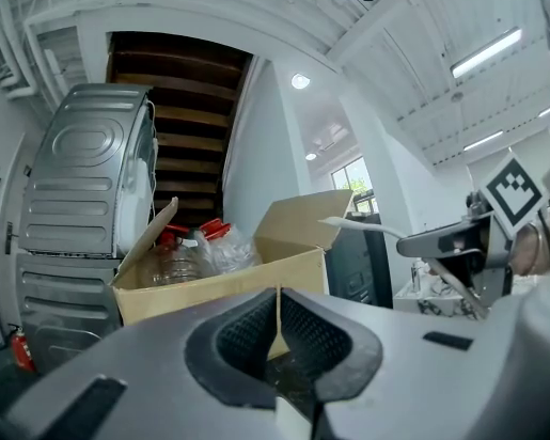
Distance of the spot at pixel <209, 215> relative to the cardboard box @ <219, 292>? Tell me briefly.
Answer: That's roughly 82.0 inches.
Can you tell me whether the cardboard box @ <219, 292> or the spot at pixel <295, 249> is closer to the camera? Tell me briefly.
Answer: The cardboard box @ <219, 292> is closest.
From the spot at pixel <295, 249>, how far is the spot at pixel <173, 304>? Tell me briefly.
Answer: roughly 16.9 inches
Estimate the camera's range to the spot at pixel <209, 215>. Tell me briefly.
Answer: The depth is 87.6 inches.
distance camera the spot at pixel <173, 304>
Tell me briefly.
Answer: The depth is 11.0 inches.
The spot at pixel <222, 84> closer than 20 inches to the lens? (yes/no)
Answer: no
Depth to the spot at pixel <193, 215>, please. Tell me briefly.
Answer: Roughly 83.8 inches.
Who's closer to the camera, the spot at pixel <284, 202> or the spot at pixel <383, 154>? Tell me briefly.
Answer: The spot at pixel <284, 202> is nearer.
